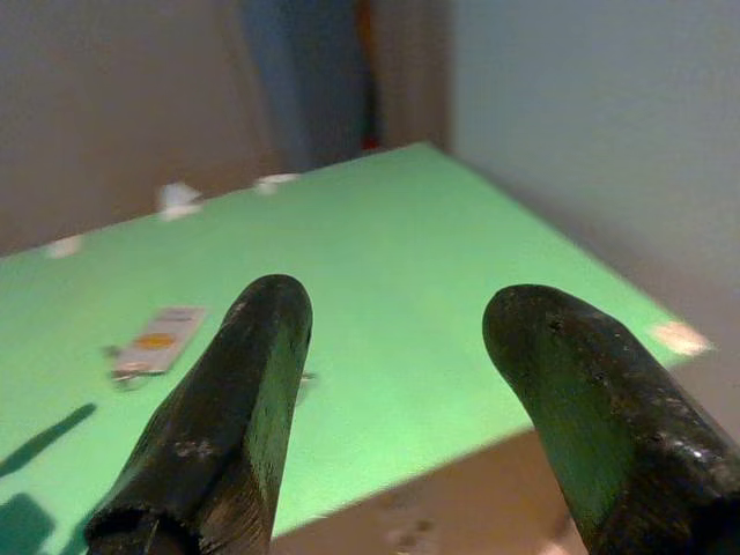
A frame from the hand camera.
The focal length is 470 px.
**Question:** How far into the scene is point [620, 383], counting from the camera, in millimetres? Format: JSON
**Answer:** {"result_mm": 64}

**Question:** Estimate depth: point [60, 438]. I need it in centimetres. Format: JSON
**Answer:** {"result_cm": 31}

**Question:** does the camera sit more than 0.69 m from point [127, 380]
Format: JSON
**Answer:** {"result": false}

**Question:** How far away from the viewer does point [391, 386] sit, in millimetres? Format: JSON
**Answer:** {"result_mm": 311}

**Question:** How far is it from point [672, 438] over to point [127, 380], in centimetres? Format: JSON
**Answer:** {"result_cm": 37}

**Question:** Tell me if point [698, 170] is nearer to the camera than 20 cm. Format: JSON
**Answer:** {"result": false}

